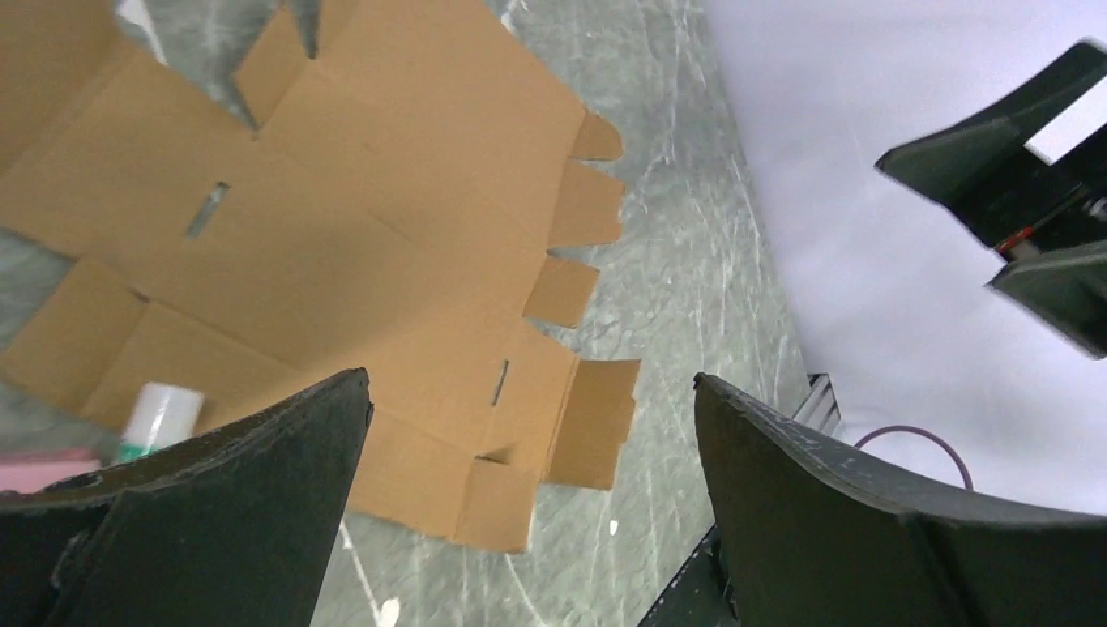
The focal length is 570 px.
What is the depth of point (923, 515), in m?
0.060
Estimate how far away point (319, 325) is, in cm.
26.6
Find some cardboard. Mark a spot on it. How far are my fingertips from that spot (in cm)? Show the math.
Where the fingertips would meet: at (528, 383), depth ~ 14.9 cm
Cardboard: at (405, 182), depth ~ 31.4 cm
Ahead = object depth - fingertip depth = 31.4 - 14.9 = 16.5 cm
Right of the fingertips ~ -7.6 cm
Down from the fingertips ~ -9.3 cm
Straight-line distance = sqrt(ahead**2 + right**2 + down**2) = sqrt(16.5**2 + (-7.6)**2 + (-9.3)**2) = 20.4 cm
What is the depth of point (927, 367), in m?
0.683
